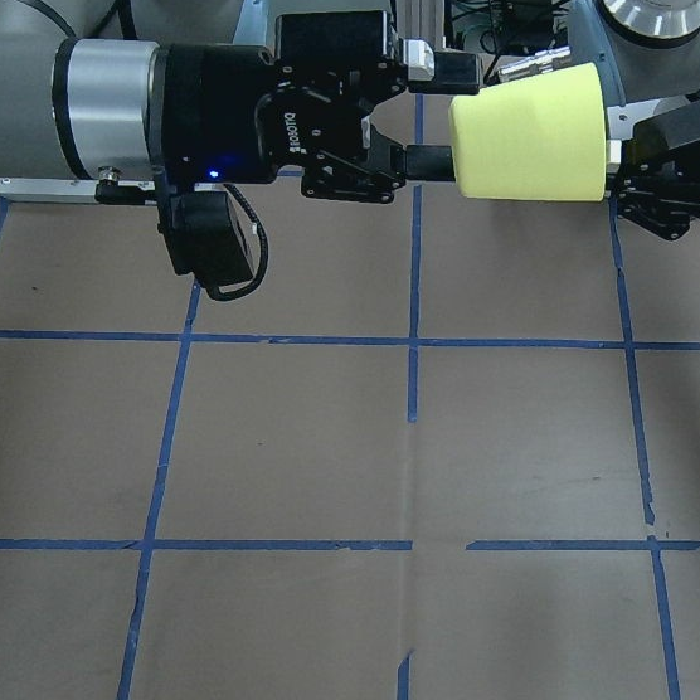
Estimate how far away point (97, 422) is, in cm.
90.4
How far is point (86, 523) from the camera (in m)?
0.847
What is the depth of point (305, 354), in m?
0.954
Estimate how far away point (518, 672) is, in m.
0.799
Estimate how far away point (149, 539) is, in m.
0.841
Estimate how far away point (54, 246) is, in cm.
101.5
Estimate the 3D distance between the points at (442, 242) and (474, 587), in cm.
42.2
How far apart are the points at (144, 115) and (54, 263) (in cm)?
61.4
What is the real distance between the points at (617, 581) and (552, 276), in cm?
37.4
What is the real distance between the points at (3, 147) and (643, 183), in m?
0.364
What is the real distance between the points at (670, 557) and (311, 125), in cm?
55.5
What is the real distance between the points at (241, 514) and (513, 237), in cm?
45.3
